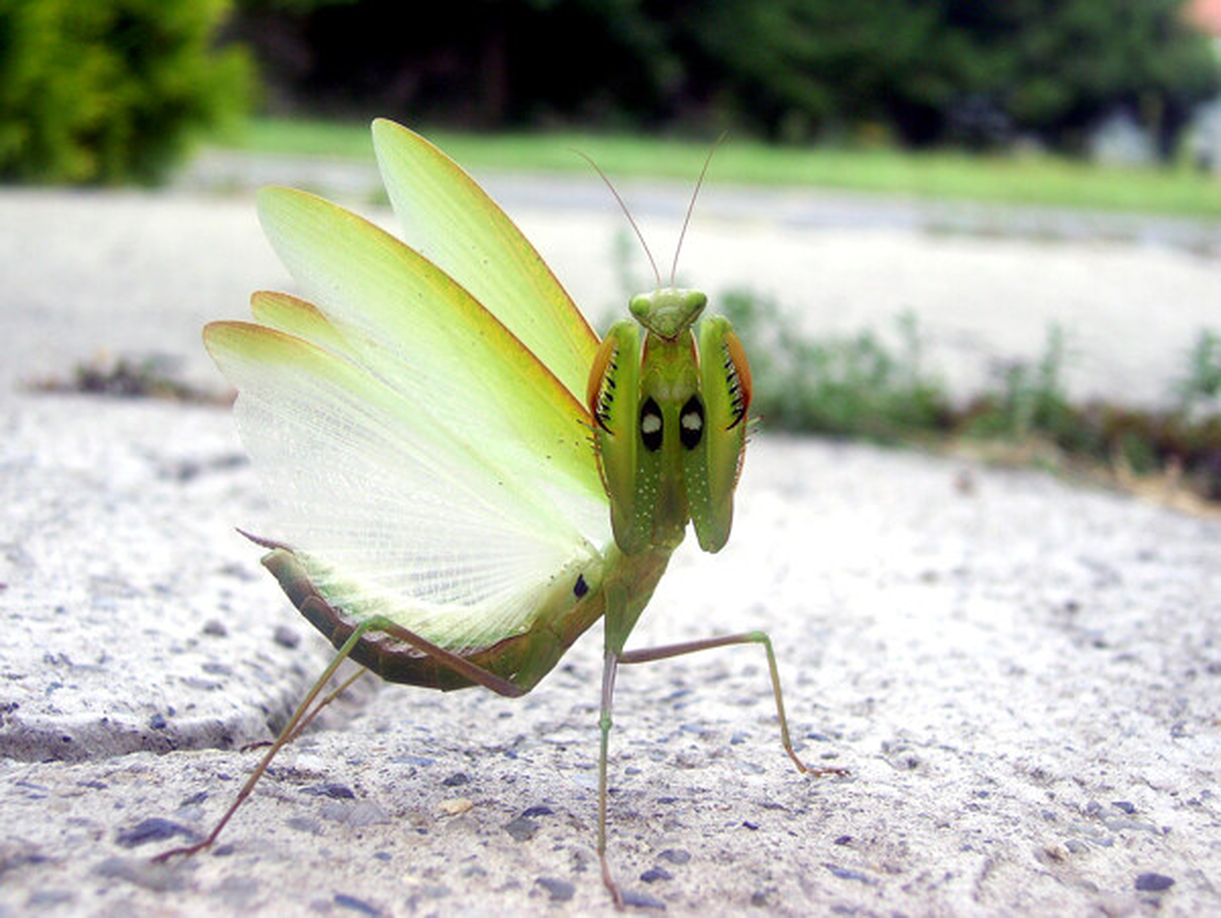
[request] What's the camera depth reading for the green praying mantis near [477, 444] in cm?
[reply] 19.7
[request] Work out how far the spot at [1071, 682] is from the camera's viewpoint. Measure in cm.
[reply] 22.6
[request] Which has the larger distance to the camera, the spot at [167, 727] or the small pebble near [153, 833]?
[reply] spot at [167, 727]
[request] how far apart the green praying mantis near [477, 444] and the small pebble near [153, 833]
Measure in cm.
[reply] 4.9
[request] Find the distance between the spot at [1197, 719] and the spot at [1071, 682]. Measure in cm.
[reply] 1.6
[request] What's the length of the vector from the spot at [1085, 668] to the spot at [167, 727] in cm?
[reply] 10.4
